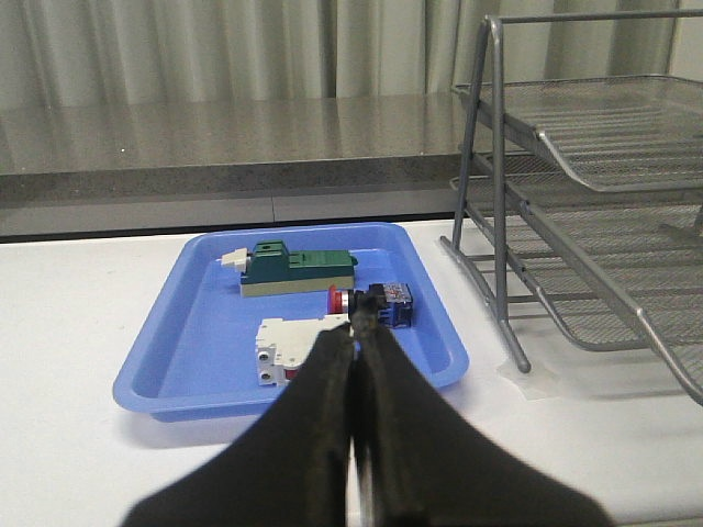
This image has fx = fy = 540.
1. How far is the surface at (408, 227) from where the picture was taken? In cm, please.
74.5
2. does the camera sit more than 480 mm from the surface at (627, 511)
No.
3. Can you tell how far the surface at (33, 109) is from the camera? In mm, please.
1264
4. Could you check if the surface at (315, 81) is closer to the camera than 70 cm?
No.
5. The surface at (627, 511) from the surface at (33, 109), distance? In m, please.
1.387
